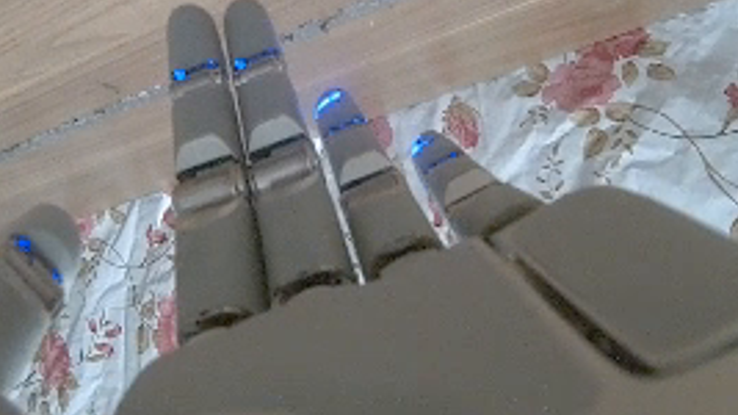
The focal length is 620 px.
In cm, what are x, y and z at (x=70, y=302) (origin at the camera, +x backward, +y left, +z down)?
(-72.7, 36.5, 10.5)

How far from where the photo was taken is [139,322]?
0.698 metres

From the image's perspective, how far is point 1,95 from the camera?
0.330m

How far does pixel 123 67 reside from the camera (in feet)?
1.126

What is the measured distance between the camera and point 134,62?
34.0cm

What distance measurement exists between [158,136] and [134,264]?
0.857 feet

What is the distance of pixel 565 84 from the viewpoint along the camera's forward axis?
57.4 centimetres

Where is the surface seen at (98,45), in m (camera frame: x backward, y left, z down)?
(-0.307, 0.145, -0.079)

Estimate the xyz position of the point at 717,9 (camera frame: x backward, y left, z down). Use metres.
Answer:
(-0.558, -0.293, -0.159)

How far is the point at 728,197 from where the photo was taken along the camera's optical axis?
515 mm

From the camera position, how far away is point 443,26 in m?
0.425

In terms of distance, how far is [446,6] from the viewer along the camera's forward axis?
1.282 ft

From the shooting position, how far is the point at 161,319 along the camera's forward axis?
2.259 feet

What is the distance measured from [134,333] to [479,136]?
0.432 m
